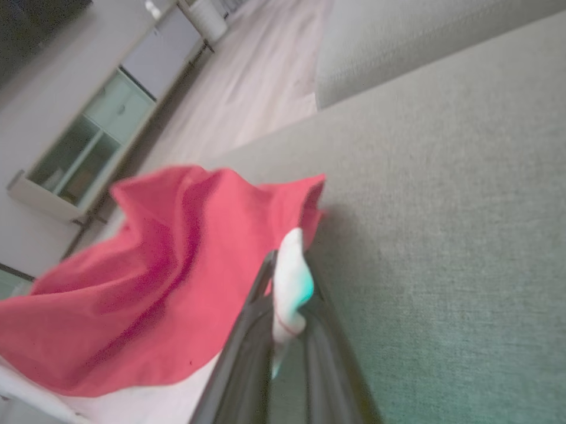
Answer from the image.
Of the spot at pixel (556, 391) and the spot at pixel (544, 21), the one nearer the lens is the spot at pixel (556, 391).
The distance from the camera to the spot at pixel (434, 160) comes out to 0.18 meters.
Between the spot at pixel (370, 296) and the spot at pixel (88, 74), the one lying at greater depth is the spot at pixel (88, 74).
The spot at pixel (191, 34) is at a depth of 2.62 meters.
